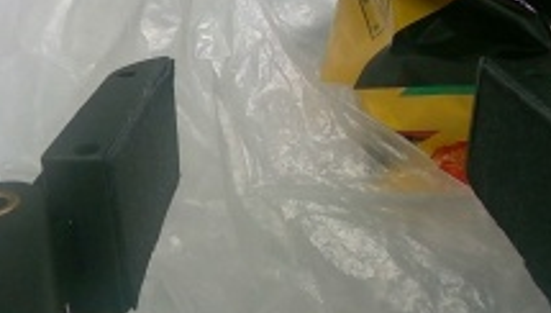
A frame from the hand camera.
From the camera's viewpoint, the closer of the point at <524, 124> and the thin plastic bag located at <260, 232> is the point at <524, 124>.
As far as I can tell, the point at <278, 270> is 15 centimeters from the camera.
Comparing how far the point at <531, 239> and the point at <367, 206> are from the camera, the farther is the point at <367, 206>.
The depth offset of the point at <447, 229> relative to the point at <73, 168> is 9 centimeters.
The point at <249, 206> sits 16 centimeters from the camera.
